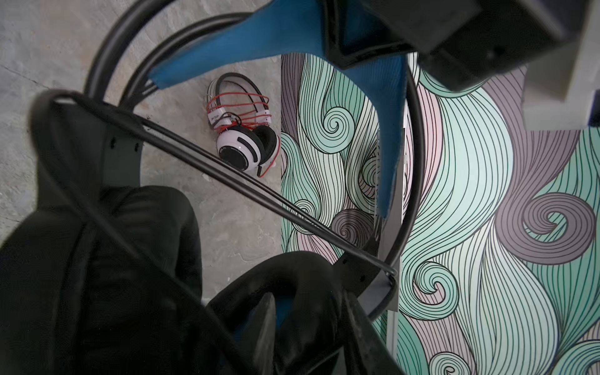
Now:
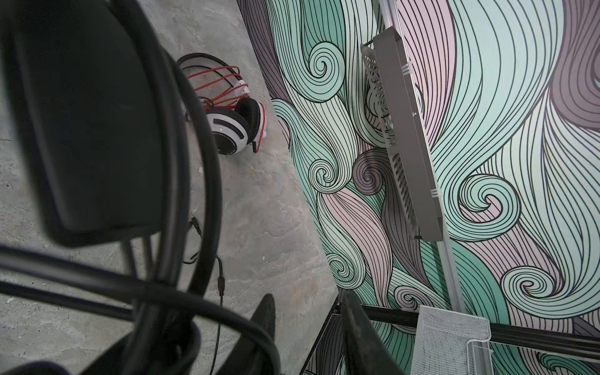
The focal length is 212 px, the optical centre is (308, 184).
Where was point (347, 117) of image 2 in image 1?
[342, 174]
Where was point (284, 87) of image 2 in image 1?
[296, 127]
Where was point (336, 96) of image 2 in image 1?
[338, 153]
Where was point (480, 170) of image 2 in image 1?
[435, 259]
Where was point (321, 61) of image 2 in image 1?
[335, 121]
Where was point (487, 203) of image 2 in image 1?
[435, 289]
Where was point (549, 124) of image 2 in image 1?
[490, 242]
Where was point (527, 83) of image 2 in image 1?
[481, 206]
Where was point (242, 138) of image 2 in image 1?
[255, 161]
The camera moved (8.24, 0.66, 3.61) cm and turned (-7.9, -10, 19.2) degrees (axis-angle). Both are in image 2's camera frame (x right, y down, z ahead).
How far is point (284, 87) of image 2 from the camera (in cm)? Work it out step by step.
Match in image 1: (296, 127)
Lens distortion: small, but non-square pixels can throw off triangulation
Depth ~ 67.5 cm
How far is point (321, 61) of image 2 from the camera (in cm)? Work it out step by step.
Match in image 1: (335, 121)
Lens distortion: small, but non-square pixels can throw off triangulation
Depth ~ 59.8 cm
